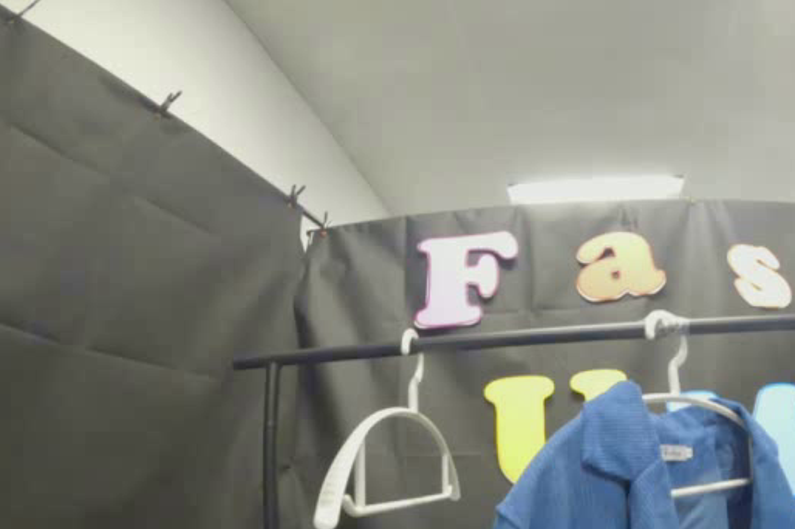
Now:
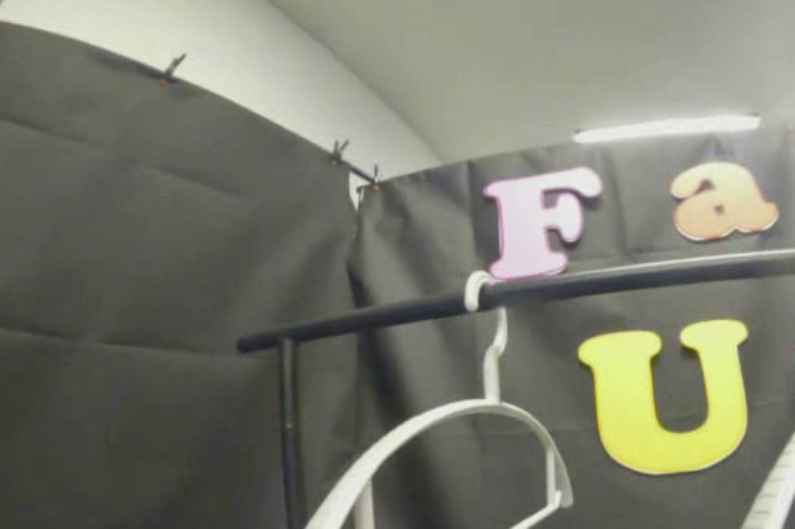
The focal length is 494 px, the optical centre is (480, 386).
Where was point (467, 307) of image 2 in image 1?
[401, 352]
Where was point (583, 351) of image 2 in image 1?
[489, 391]
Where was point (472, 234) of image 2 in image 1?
[404, 284]
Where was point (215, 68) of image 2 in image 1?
[203, 107]
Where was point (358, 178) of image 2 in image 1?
[308, 222]
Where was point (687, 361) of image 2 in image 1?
[574, 402]
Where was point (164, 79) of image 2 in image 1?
[160, 113]
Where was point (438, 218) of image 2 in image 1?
[376, 267]
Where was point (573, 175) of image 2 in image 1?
[495, 238]
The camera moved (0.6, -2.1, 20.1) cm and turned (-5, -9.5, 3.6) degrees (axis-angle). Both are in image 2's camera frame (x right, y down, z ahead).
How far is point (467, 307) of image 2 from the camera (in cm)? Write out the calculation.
Match in image 1: (401, 352)
Lens distortion: too large to triangulate
Depth ≈ 30.5 cm
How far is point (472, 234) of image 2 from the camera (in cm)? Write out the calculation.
Match in image 1: (404, 284)
Lens distortion: too large to triangulate
Depth ≈ 111.0 cm
